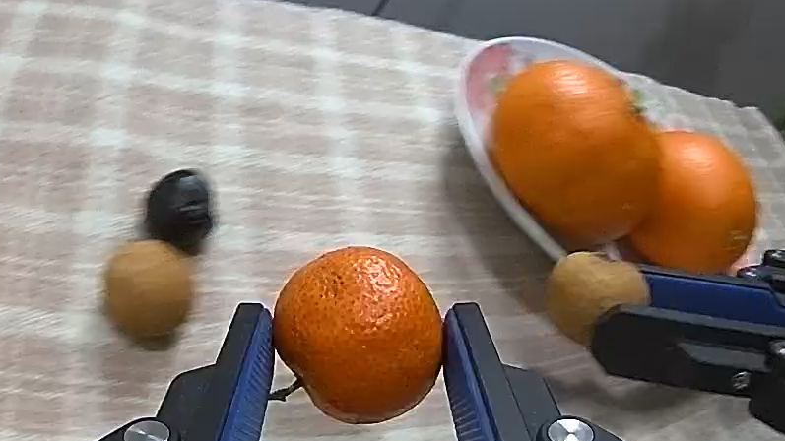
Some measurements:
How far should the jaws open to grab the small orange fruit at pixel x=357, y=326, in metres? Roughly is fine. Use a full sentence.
Measured across, the small orange fruit at pixel x=357, y=326 comes to 0.03 m.

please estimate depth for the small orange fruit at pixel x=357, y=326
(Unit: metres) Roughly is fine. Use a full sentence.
The small orange fruit at pixel x=357, y=326 is at a depth of 0.10 m.

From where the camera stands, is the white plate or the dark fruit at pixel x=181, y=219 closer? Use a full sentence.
Measured from the camera, the closer of the white plate and the dark fruit at pixel x=181, y=219 is the dark fruit.

